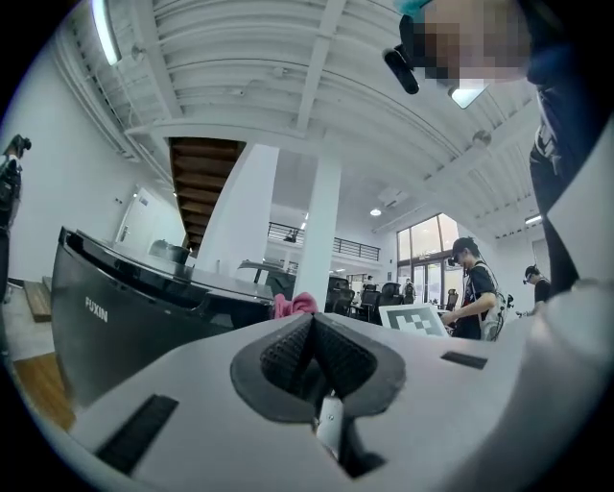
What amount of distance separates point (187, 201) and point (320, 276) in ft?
9.201

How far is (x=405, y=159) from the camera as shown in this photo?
61.75 inches

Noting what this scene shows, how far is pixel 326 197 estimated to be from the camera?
1.205m

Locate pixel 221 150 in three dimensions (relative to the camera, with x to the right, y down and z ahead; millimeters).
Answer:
(-1240, -1270, 1630)

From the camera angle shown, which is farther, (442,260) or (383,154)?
(442,260)

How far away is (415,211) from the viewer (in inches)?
212.04

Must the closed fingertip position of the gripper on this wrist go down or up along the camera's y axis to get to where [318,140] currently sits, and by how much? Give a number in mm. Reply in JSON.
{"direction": "up", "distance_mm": 1180}

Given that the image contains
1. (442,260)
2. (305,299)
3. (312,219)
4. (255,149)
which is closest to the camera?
(305,299)

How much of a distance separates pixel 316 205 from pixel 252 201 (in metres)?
1.376

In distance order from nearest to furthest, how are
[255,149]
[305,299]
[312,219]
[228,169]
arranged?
[305,299] → [312,219] → [255,149] → [228,169]

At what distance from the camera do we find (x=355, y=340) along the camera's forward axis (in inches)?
2.71

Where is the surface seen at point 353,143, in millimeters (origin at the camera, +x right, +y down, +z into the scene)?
(507, -1154, 1480)

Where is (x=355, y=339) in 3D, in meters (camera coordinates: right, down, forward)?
(0.025, 0.055, 0.070)

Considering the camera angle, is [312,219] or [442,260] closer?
[312,219]

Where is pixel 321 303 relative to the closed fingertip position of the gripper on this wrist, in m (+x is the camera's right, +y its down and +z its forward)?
(0.074, 0.383, 0.868)

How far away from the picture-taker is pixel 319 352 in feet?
0.296

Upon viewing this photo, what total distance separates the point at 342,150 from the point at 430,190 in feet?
4.655

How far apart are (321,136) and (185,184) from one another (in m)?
2.342

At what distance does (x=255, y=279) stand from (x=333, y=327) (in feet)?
4.664

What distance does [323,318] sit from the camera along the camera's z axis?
0.098 meters

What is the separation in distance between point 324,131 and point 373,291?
304.0 centimetres

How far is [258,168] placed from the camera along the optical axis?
193.5 centimetres

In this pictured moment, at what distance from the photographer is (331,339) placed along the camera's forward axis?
83 millimetres

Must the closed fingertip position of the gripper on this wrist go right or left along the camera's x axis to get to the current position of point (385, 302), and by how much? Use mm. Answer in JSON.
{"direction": "right", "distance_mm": 986}

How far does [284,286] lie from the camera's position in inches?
54.39

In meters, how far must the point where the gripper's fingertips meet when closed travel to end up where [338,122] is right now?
1.887
